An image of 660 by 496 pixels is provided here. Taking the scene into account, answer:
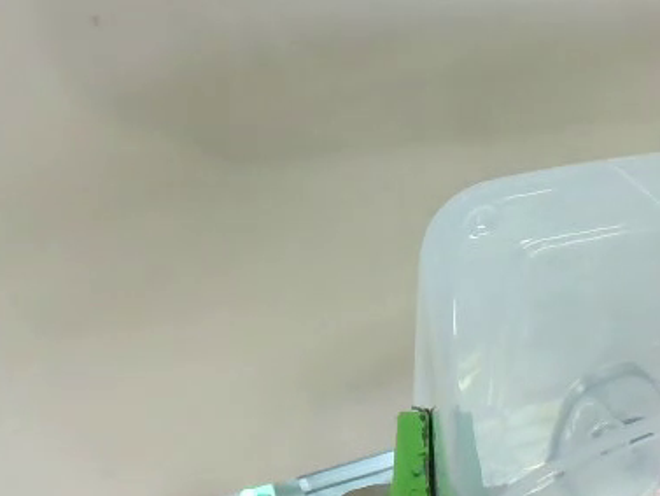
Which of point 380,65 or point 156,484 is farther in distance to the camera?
point 156,484

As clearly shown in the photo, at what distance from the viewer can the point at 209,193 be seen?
1.073 ft

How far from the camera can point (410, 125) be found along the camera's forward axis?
0.322 m

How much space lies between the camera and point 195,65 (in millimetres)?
292

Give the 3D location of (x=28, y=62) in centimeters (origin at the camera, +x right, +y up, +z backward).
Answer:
(-14.7, 9.1, -27.7)

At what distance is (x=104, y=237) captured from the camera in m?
0.330

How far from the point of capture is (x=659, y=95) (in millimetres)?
328

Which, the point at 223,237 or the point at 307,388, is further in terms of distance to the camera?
the point at 307,388

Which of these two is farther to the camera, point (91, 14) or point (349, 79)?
point (349, 79)

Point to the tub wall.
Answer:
(538, 398)

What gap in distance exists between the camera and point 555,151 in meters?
0.341

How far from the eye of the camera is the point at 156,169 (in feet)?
1.036

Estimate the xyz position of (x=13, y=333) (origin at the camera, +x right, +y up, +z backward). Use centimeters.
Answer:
(-19.4, -4.8, -35.2)

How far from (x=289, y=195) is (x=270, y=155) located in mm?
25

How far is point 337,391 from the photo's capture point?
409mm

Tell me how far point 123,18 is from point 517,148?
0.215m

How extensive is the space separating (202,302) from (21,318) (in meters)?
0.111
